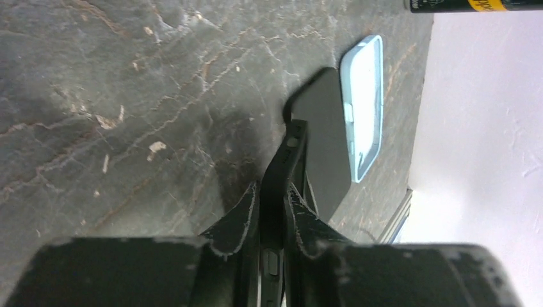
The axial distance from the jaws to the phone seen at (360, 67) is 16.0 centimetres.
To line the gripper up with the phone seen at (360, 67), it needs to move 8.7 centimetres to the right.
